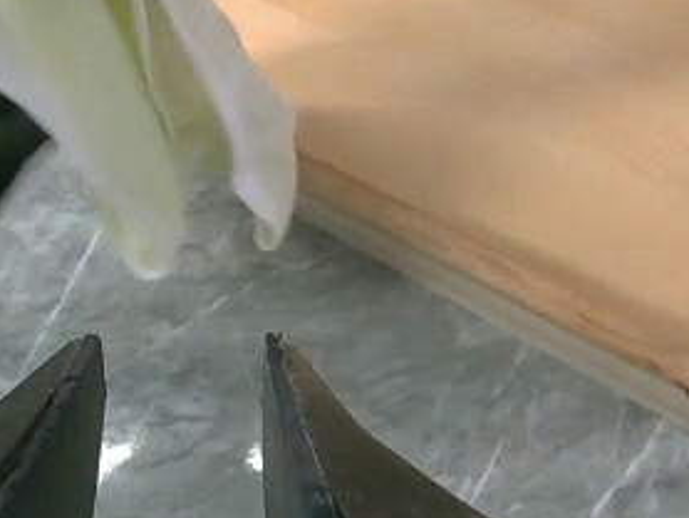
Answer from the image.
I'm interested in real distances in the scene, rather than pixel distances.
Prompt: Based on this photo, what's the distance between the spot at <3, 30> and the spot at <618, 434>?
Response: 33 cm

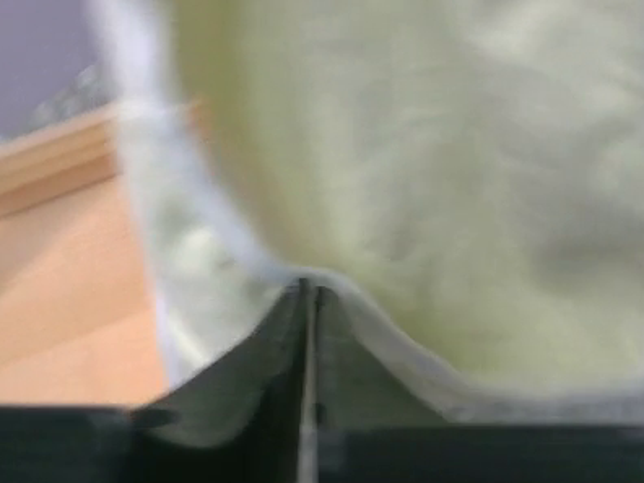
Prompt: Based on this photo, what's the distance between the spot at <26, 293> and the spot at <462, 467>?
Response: 41 cm

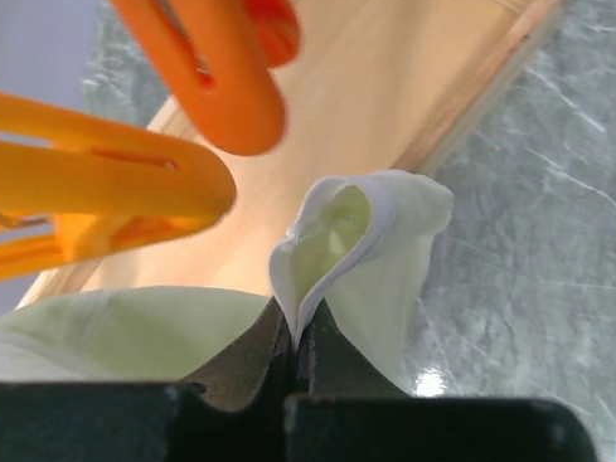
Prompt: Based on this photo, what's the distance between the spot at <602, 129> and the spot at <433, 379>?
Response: 24 cm

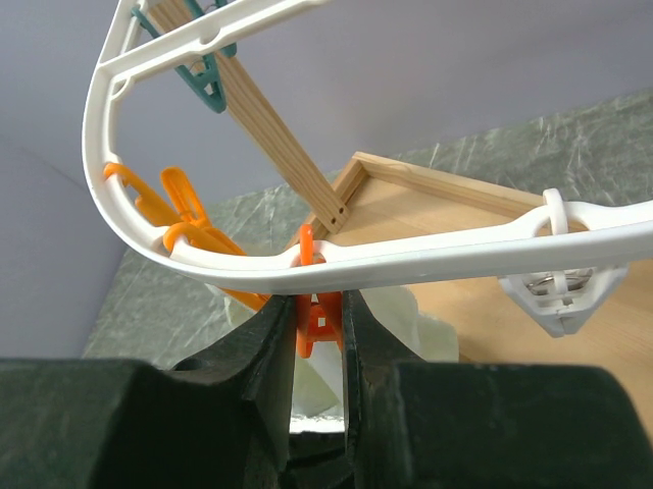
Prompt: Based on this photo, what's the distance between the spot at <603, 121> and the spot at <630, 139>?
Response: 5 cm

